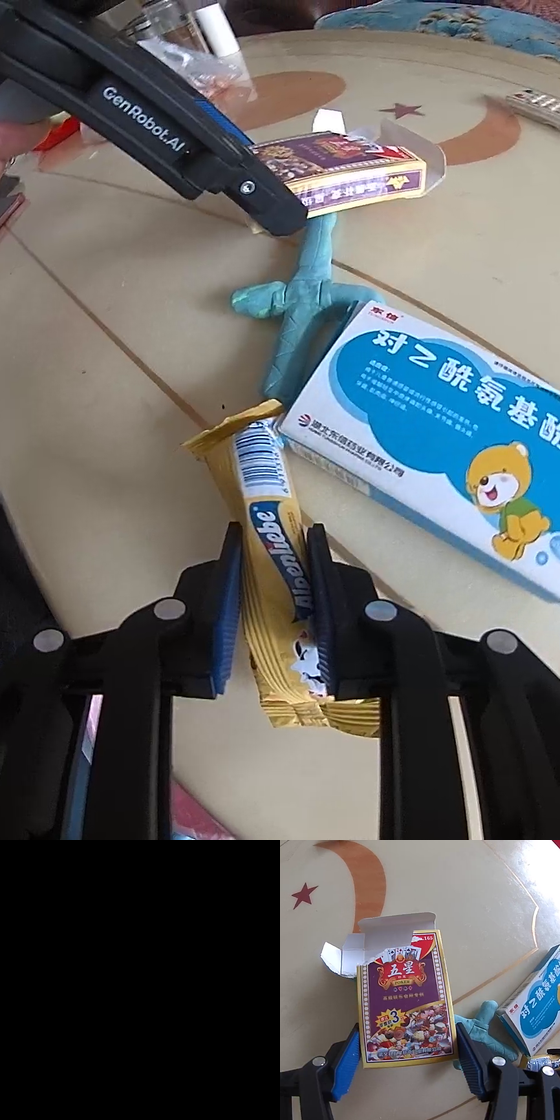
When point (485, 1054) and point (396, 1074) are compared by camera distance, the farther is point (396, 1074).
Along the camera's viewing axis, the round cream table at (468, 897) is 17.3 cm out.
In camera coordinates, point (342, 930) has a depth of 16.1 cm.
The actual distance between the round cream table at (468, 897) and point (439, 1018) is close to 13.5 cm.
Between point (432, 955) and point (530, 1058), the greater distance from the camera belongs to point (530, 1058).
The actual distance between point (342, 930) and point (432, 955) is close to 10.1 cm.
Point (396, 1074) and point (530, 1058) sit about 13.1 cm from each other.
